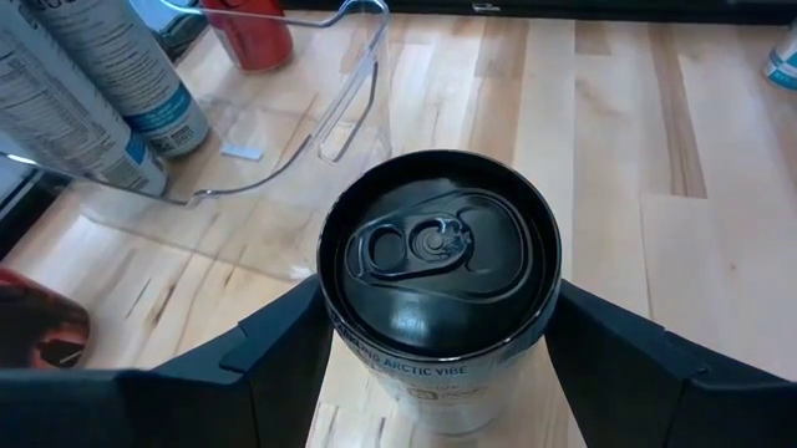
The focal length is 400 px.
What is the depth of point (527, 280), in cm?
8.8
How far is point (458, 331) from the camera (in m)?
0.08
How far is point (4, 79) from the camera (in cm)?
20.9
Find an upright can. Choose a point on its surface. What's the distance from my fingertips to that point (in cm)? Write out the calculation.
Where the fingertips would meet: pixel (439, 298), depth ≈ 11.0 cm
Upright can: pixel (435, 286), depth ≈ 8.9 cm
Forward = object depth − fingertip depth = 8.9 − 11.0 = -2.1 cm
Right of the fingertips ≈ -0.3 cm
Down from the fingertips ≈ -0.6 cm
Total distance = √(forward² + right² + down²) = √((-2.1)² + (-0.3)² + (-0.6)²) = 2.2 cm
